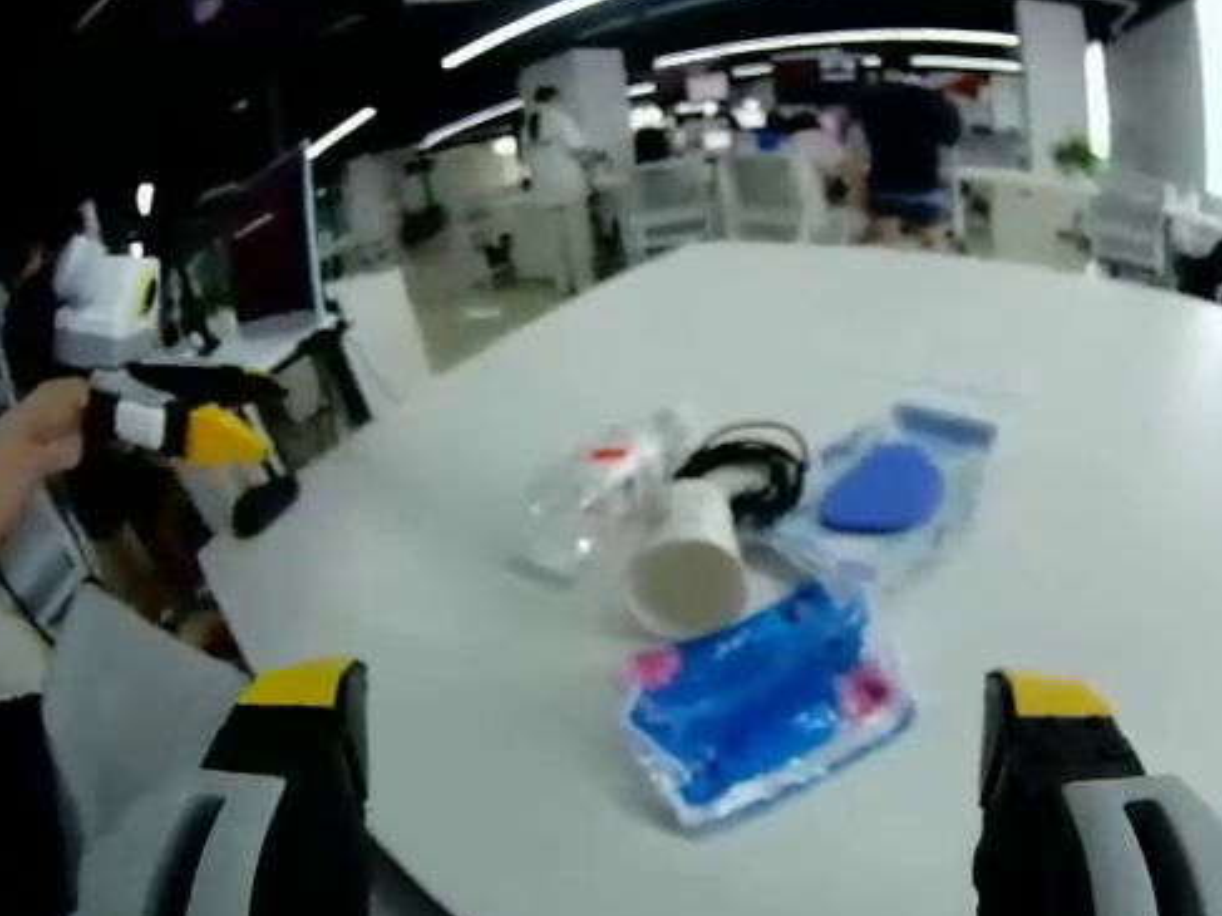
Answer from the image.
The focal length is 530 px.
| est. length of the white paper cup at pixel x=686, y=573 | 10 centimetres. |
| spatial distance the bottle at pixel x=593, y=503 to the blue packet at pixel x=743, y=716 | 19 centimetres. |
| the white paper cup at pixel x=686, y=573 width across | 6 centimetres. |
| the white paper cup at pixel x=686, y=573/the bottle at pixel x=593, y=503 closer to camera | The white paper cup. |
